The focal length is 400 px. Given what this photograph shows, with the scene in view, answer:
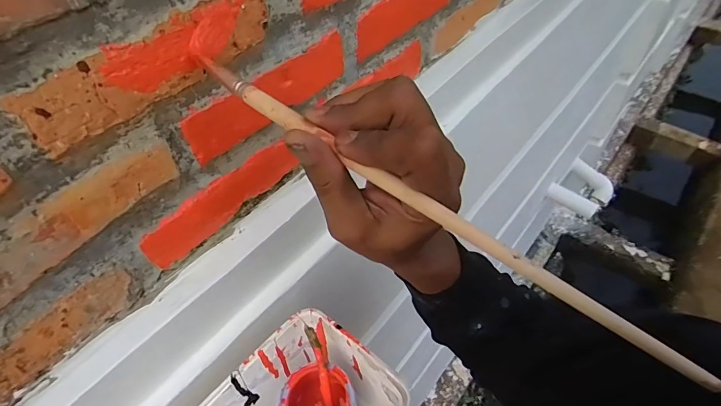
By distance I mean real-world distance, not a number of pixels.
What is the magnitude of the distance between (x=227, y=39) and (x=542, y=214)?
1845 mm

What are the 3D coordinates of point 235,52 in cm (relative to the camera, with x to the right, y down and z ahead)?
(-8.6, -10.2, 27.3)

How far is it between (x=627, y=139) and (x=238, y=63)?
2345 mm

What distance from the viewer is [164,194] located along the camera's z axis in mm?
284

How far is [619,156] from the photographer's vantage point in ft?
6.921

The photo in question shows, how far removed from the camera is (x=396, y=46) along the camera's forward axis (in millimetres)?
412

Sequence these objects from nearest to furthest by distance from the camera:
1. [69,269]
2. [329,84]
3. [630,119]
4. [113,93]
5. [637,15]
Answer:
[113,93]
[69,269]
[329,84]
[637,15]
[630,119]

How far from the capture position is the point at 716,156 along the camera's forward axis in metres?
2.028

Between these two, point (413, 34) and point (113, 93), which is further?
point (413, 34)

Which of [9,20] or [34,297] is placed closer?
[9,20]

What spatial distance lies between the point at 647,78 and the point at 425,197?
2738 millimetres

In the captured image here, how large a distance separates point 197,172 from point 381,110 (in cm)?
16.4

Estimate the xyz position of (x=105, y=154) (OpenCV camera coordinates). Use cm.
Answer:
(-15.5, -2.9, 23.9)

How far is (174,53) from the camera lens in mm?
238

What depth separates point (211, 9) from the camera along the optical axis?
24.6cm

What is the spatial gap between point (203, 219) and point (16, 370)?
0.479 ft

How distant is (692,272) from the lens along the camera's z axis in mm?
1547

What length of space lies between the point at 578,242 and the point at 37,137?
6.429ft

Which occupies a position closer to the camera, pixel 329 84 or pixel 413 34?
pixel 329 84

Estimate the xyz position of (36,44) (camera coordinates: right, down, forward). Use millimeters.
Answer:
(-155, -76, 189)

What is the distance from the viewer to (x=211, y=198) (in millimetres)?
306

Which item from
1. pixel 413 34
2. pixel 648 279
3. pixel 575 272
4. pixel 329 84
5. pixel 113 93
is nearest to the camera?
pixel 113 93

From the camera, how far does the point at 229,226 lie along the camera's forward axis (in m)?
0.340
